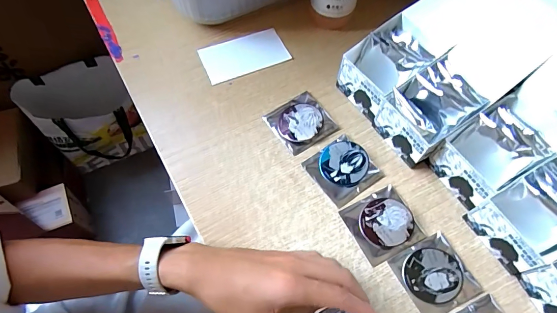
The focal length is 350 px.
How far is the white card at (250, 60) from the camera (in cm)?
48.6
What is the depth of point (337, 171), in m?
0.399
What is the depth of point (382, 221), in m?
0.372
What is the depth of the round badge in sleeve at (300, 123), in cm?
43.5
